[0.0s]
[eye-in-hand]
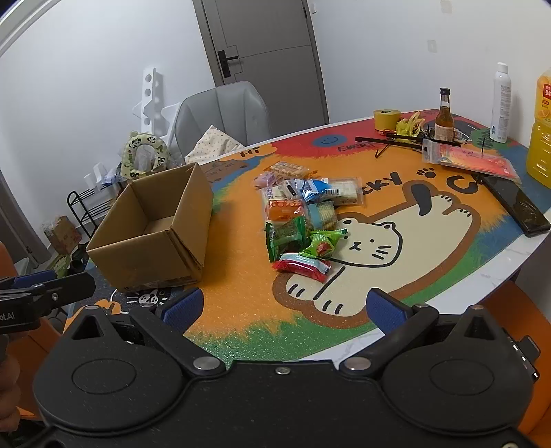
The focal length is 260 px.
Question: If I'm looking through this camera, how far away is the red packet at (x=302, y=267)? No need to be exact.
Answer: roughly 311 mm

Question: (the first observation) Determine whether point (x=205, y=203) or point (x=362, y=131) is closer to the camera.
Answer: point (x=205, y=203)

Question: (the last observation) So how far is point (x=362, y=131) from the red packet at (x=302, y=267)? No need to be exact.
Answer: roughly 524 mm

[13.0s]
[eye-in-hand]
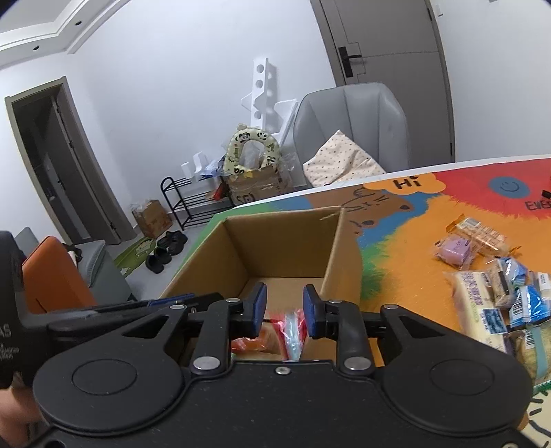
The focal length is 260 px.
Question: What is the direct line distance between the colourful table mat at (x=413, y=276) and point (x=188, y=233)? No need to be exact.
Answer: roughly 2196 mm

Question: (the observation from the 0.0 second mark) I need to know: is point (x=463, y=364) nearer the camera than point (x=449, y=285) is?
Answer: yes

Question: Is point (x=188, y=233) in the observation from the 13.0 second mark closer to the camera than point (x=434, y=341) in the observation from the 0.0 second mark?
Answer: no

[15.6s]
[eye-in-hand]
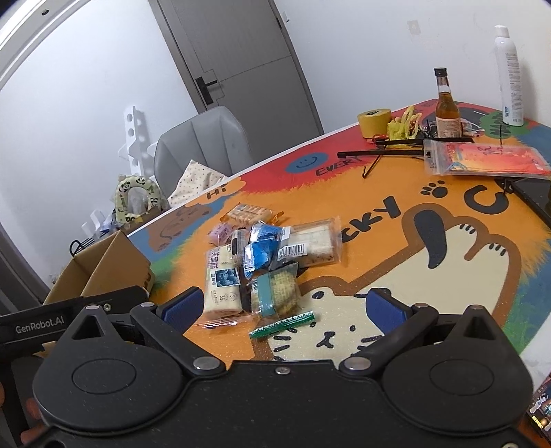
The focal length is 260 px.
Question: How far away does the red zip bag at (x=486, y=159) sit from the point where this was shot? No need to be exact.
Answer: roughly 285 mm

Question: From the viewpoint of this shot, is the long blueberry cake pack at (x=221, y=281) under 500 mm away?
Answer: yes

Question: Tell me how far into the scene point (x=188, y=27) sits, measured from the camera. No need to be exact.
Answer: roughly 1391 mm

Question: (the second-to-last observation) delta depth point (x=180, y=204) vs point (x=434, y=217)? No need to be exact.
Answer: roughly 2020 mm

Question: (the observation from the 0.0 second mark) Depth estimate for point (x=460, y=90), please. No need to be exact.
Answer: roughly 678 mm

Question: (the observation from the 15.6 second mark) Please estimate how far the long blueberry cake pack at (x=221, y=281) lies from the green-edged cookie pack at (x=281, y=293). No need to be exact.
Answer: roughly 78 mm

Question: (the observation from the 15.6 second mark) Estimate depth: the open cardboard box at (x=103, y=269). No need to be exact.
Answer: roughly 267 mm

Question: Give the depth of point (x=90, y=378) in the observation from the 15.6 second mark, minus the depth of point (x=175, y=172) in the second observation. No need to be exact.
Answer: -2164 mm

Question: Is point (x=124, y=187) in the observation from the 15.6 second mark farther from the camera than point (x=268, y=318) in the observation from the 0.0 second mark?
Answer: yes

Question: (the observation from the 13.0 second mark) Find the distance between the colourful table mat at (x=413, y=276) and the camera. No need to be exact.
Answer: roughly 279 mm

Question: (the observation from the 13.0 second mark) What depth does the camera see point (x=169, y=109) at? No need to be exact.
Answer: roughly 1869 mm

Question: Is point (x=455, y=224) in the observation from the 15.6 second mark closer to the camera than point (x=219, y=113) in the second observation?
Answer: yes

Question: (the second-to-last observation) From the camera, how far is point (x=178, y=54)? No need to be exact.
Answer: roughly 1590 mm

